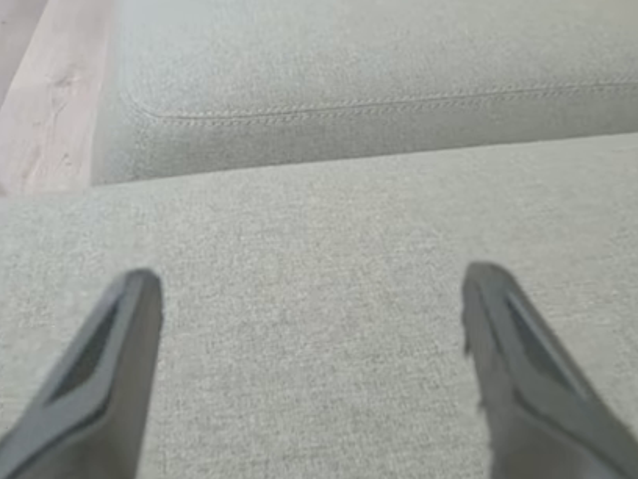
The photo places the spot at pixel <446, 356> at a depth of 26.7cm.
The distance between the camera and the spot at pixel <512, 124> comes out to 59.2cm.
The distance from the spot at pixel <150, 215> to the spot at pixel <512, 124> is 33.2cm.
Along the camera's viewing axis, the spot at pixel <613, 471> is 7.3cm out.
